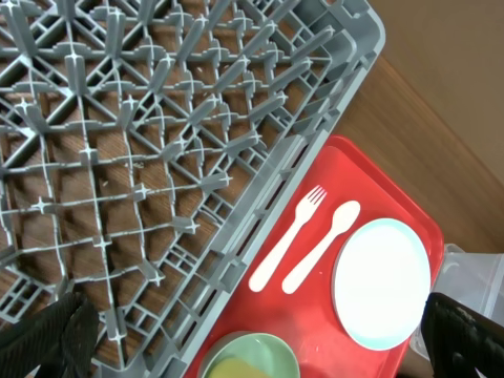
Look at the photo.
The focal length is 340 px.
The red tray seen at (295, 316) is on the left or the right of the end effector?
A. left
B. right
B.

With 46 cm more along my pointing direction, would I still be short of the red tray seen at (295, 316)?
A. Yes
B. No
B.

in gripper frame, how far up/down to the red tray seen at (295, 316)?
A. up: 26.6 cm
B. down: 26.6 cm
B.

